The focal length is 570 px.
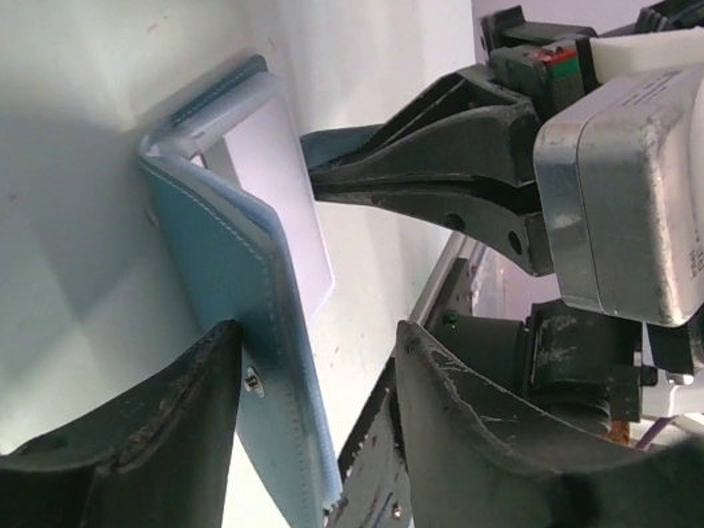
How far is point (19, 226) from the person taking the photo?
0.13 meters

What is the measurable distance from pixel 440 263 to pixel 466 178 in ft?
0.97

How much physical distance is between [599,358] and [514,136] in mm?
273

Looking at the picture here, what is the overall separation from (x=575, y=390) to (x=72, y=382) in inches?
12.93

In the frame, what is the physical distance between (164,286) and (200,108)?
0.06 metres

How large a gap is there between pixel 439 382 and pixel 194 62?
14.1cm

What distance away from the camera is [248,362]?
0.15 metres

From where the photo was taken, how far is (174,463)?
0.255 ft

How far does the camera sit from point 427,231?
0.45m

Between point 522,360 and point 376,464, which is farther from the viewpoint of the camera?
point 522,360

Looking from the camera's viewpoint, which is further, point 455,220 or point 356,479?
point 356,479

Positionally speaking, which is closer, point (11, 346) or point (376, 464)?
point (11, 346)

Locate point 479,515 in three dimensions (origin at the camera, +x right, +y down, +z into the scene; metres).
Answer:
(0.015, 0.030, 0.068)

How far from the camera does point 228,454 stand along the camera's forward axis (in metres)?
0.12

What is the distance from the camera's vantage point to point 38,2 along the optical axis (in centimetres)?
13.4

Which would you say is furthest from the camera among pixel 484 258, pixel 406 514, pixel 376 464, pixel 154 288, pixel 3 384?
pixel 484 258

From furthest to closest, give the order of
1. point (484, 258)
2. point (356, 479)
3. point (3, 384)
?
point (484, 258), point (356, 479), point (3, 384)

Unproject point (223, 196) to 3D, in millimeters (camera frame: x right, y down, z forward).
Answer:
(-30, -16, 133)

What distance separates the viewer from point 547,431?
7.8cm

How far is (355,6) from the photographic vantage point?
0.996 ft

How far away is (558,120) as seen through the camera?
0.11m

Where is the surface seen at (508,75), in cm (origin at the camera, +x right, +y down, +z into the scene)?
(4.8, -5.8, 17.9)
